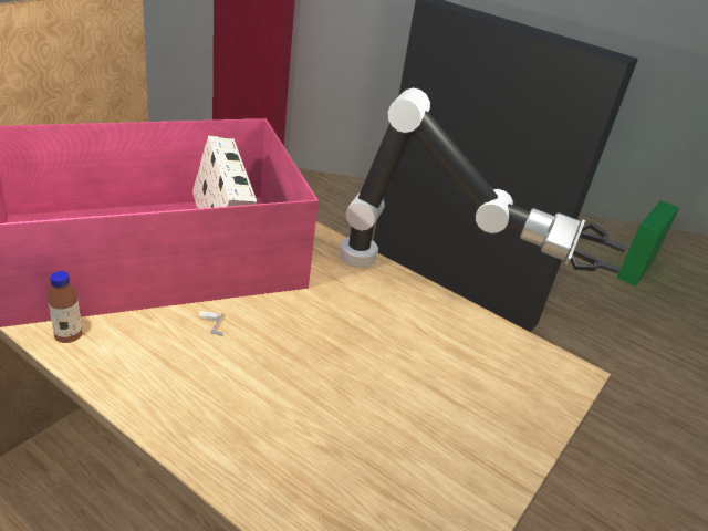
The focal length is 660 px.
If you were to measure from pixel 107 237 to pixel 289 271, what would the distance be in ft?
1.22

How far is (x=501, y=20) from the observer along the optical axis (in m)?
2.47

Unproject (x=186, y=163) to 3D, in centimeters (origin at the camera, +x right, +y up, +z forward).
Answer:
(-40.5, 24.7, 159.2)

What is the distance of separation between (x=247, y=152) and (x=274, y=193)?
138 millimetres

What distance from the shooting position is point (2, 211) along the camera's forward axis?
1422 mm

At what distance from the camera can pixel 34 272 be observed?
1177 millimetres

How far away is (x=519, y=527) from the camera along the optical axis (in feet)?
6.84

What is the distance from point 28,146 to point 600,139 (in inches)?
72.67

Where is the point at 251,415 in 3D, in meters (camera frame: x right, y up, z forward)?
(-0.174, -0.256, 1.123)

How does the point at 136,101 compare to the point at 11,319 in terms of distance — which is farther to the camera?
the point at 136,101

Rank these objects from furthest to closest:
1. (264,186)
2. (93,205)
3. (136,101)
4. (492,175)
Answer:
(492,175), (136,101), (264,186), (93,205)

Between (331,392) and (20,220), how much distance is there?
0.84m

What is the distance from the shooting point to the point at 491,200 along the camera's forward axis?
1.37m

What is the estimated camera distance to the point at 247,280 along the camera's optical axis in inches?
53.58

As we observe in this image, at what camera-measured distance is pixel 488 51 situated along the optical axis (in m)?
2.47

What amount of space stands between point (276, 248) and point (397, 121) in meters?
0.35

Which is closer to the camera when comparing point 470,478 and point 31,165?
point 470,478

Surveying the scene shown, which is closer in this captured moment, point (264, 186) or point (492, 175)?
point (264, 186)

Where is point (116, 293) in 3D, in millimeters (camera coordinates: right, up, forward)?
(-455, -54, 1265)

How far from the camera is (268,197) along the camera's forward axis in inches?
64.97

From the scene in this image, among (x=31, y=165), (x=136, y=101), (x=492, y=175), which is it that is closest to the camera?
(x=31, y=165)

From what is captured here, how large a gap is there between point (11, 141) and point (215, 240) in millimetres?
534

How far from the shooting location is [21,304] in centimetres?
120.4
